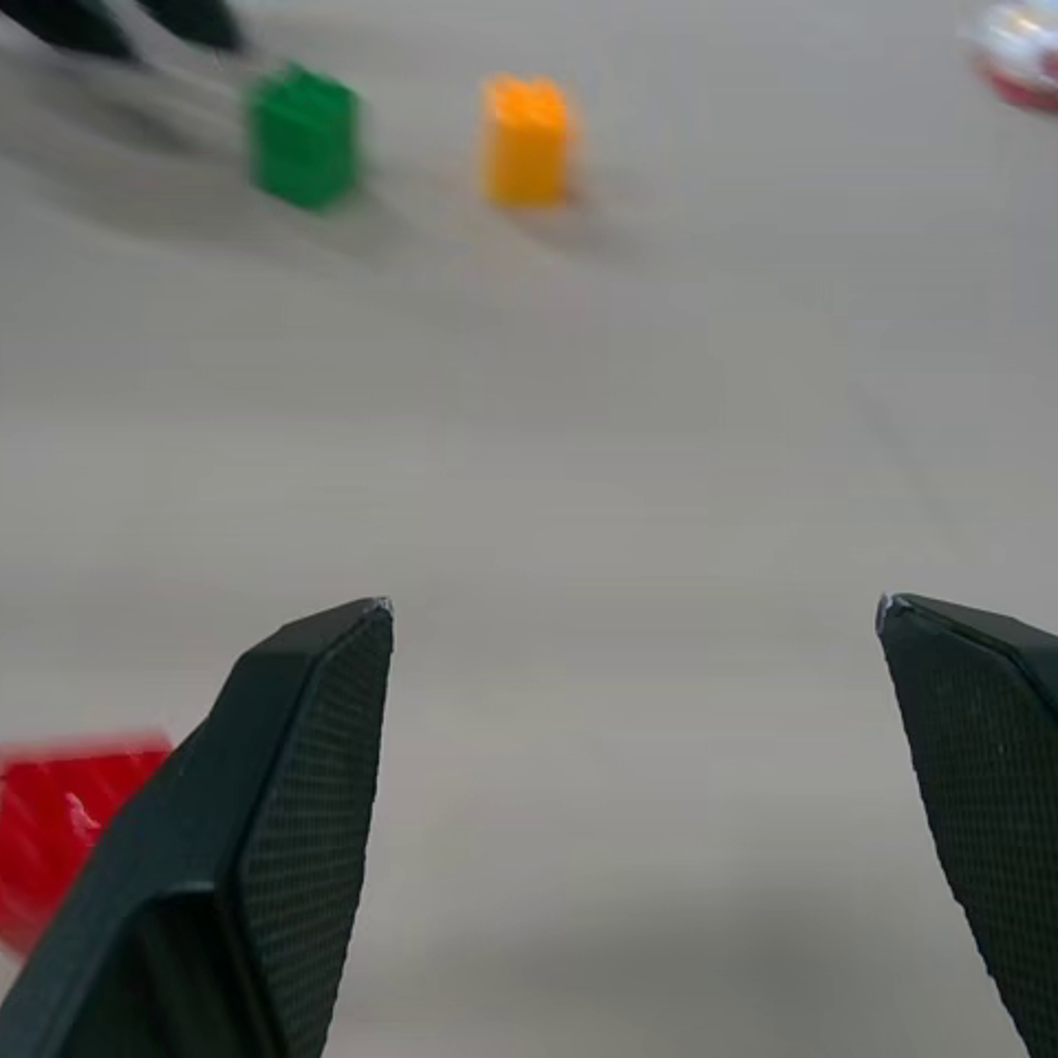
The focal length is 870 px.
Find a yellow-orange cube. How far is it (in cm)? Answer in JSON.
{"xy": [530, 111], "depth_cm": 33.8}
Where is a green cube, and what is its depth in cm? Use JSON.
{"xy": [305, 115], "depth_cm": 30.6}
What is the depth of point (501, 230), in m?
0.35
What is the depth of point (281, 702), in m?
0.07
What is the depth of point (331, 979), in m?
0.07
